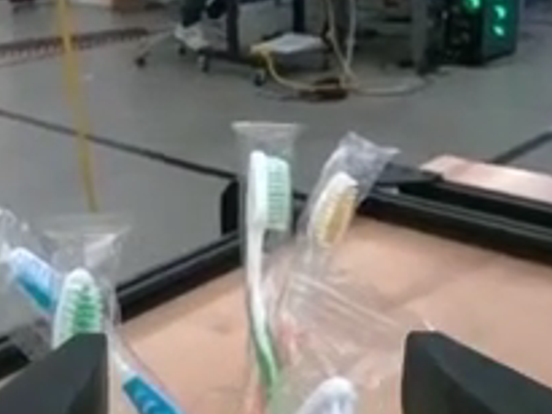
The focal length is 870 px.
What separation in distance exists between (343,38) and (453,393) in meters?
4.931

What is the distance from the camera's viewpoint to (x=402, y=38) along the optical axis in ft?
16.687

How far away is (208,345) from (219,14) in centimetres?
468.0

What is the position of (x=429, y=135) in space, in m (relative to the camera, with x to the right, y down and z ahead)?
(0.630, -0.298, 3.759)

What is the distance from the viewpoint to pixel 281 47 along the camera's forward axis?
4718 millimetres

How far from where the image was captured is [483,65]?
4906mm

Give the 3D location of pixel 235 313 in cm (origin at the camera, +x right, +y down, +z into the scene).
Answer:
(-2.9, 7.3, 59.9)

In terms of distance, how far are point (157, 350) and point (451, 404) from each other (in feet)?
1.555

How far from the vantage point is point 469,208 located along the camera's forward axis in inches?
29.67

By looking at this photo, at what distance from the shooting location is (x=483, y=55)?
492.7 cm

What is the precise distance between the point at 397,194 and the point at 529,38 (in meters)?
4.955

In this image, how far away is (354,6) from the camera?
484.9 centimetres

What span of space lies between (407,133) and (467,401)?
3.772m

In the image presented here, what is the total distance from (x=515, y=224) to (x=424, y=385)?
24.21 inches

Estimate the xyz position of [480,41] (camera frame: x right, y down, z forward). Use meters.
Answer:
(1.083, -0.890, 4.853)

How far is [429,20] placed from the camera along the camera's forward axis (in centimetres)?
481.3

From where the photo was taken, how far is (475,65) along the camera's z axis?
4.902 meters

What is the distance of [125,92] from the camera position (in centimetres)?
463.0
